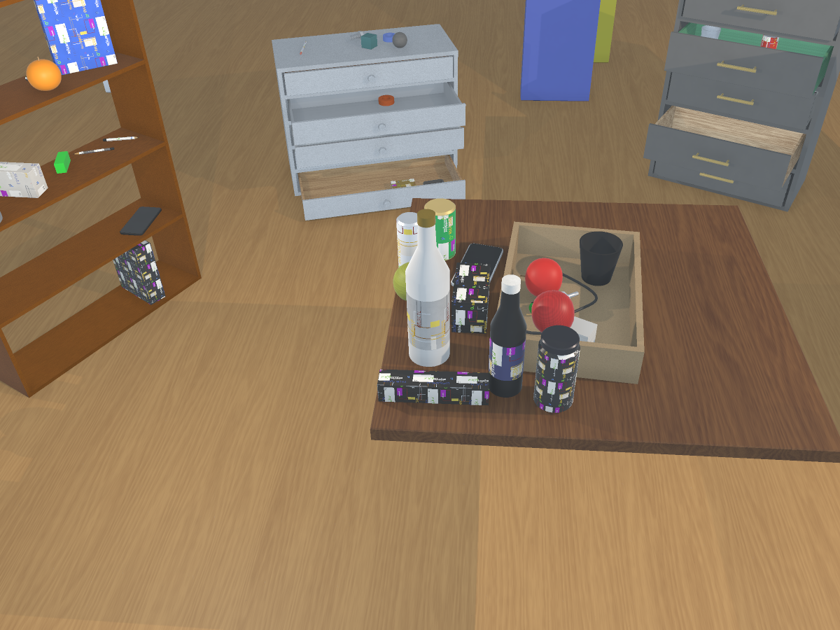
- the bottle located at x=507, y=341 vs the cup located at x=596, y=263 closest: the bottle
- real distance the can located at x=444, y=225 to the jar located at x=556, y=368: 49 cm
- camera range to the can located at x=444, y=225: 162 cm
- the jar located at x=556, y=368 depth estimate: 126 cm
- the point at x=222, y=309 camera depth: 258 cm
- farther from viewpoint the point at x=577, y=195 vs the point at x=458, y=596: the point at x=577, y=195
